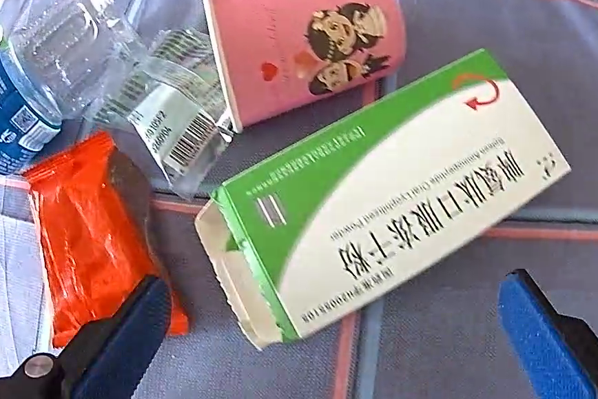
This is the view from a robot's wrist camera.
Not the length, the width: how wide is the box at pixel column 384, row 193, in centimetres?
7.2 centimetres
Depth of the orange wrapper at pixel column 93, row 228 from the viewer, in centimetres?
17.3 centimetres
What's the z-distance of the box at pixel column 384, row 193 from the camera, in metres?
0.169 metres
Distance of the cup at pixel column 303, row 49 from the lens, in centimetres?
17.2 centimetres
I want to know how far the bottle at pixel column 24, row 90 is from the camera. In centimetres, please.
17.5 centimetres
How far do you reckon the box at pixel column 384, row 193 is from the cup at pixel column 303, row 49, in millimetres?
68 millimetres
